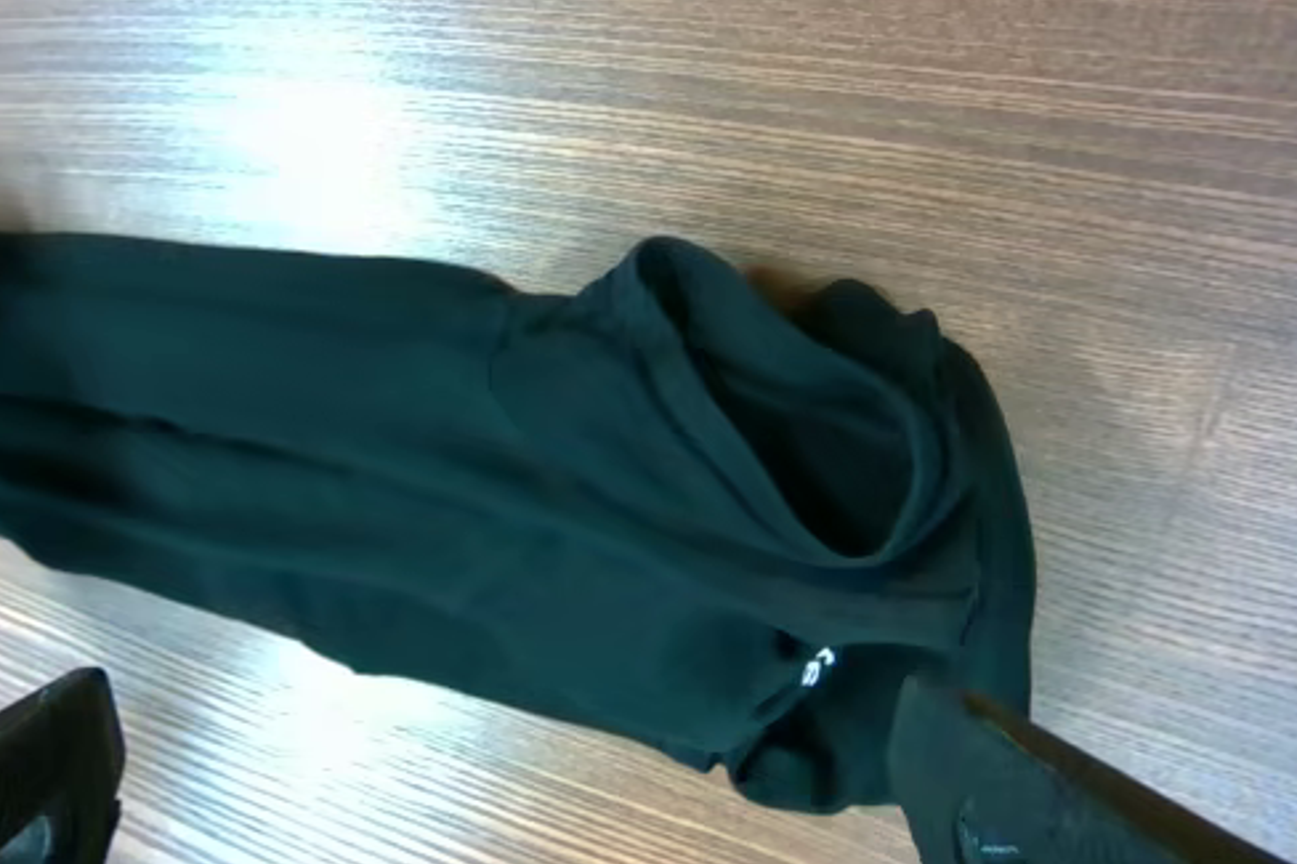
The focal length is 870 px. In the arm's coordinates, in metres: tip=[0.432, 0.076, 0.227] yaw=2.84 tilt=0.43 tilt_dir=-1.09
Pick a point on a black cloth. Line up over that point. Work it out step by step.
Black cloth: at (625, 506)
Where the gripper would land: (714, 435)
Error right in the image ≈ -0.032 m
Error up in the image ≈ -0.031 m
Image right, in the arm's axes = (cos(yaw), sin(yaw)) = (cos(2.84), sin(2.84)) = (-0.955, 0.297)
Image up, in the arm's axes = (-sin(yaw), cos(yaw)) = (-0.297, -0.955)
Move = error right × image right + error up × image up = -0.032 × (-0.955, 0.297) + (-0.031) × (-0.297, -0.955) = (0.040, 0.020) m
Target = tip + move = (0.432, 0.076) + (0.040, 0.020) = (0.472, 0.096) m
Distance to move = √(0.040² + 0.020²) = 0.045 m
Lined up before moving (within 0.02 m)? 0.045 ≥ 0.02, so no
